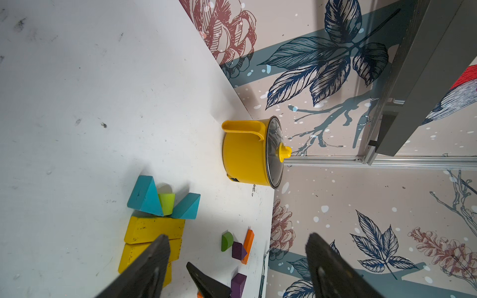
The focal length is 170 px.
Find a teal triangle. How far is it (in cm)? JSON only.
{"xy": [184, 211], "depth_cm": 27.6}
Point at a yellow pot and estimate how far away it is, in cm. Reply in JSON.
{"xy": [256, 151], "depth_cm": 37.4}
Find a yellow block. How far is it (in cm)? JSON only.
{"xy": [144, 230], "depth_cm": 22.6}
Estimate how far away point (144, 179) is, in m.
0.23
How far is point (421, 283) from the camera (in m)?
0.56
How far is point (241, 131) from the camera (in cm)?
36.0
